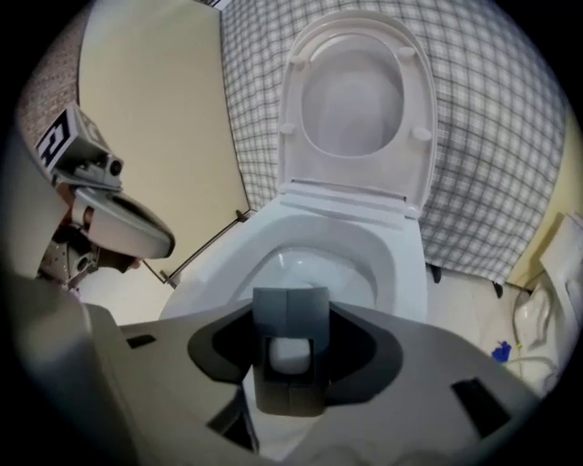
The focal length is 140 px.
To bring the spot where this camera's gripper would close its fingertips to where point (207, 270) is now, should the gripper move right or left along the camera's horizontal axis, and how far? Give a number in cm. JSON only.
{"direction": "left", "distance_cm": 13.8}

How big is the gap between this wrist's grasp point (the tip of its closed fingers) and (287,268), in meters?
0.280

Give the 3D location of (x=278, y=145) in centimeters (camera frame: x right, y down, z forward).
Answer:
(-3.8, -23.8, 34.2)

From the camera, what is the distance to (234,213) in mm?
1106

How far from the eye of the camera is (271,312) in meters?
0.072

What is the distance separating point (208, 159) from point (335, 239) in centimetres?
96.1

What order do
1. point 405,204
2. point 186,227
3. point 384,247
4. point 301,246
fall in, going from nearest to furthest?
point 384,247 < point 405,204 < point 301,246 < point 186,227

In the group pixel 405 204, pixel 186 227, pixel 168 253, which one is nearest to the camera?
pixel 168 253

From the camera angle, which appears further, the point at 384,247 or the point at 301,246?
the point at 301,246

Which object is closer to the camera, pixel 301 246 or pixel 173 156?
pixel 301 246

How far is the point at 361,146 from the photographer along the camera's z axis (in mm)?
291

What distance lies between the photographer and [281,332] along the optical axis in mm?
68

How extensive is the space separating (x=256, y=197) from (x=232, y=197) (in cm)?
19.9

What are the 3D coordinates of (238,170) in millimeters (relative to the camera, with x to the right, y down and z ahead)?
(-432, -487, 1008)

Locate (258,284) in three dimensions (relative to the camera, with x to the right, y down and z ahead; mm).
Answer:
(-86, 135, 331)

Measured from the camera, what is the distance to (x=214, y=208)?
94.3cm

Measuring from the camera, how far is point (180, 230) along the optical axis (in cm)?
75.5

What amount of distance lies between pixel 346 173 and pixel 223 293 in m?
0.361

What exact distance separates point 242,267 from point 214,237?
90.0cm

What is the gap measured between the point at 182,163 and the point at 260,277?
85.3 centimetres

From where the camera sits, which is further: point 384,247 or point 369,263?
point 369,263

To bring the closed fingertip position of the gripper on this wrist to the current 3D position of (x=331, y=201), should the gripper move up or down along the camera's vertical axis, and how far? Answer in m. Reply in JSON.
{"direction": "up", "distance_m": 0.125}

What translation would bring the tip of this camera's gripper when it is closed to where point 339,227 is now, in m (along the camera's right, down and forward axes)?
(0.114, -0.063, 0.196)

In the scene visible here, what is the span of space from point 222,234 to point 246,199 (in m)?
0.371

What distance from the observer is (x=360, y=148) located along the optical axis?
0.295 m

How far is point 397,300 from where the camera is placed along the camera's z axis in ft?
0.450

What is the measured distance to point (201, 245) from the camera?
0.909 m
